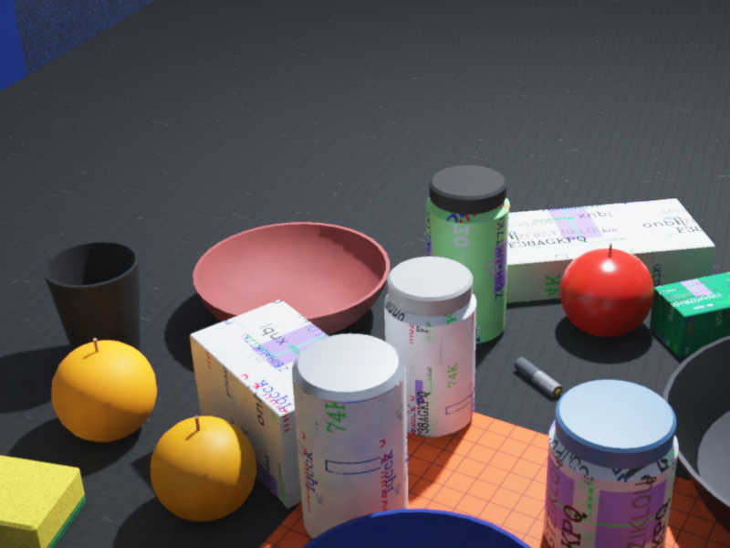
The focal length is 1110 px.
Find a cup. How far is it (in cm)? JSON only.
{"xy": [98, 301], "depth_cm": 81.3}
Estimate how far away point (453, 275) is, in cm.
73.2
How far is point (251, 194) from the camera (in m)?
1.120
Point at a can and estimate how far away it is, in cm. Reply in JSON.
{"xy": [349, 429], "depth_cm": 62.2}
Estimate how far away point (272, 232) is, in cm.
96.0
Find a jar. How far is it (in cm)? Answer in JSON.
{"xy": [610, 468], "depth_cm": 61.1}
